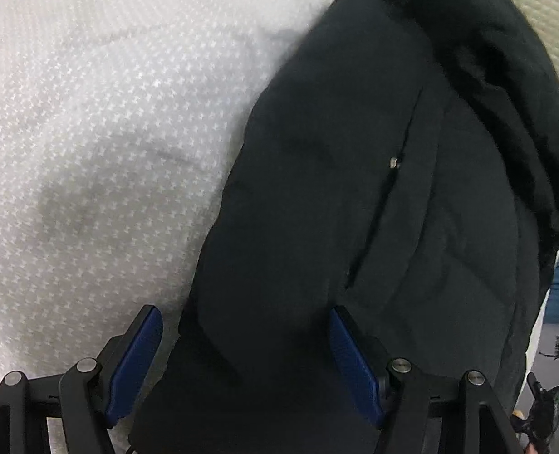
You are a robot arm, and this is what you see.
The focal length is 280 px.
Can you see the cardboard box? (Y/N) N
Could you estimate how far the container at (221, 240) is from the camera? I can't see the container here.
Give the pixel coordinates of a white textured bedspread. (68, 134)
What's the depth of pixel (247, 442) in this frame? Estimated at 3.9 inches.
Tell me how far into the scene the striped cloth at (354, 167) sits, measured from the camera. I can't spot any striped cloth.
